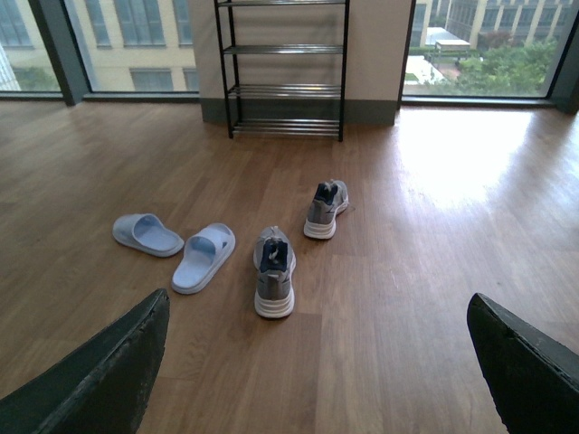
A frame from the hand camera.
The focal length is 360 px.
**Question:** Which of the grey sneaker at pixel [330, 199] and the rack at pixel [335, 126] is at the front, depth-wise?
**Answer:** the grey sneaker

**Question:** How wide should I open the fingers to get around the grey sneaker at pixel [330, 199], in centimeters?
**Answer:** 7.8 cm

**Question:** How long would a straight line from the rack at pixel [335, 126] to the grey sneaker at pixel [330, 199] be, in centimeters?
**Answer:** 88.2 cm

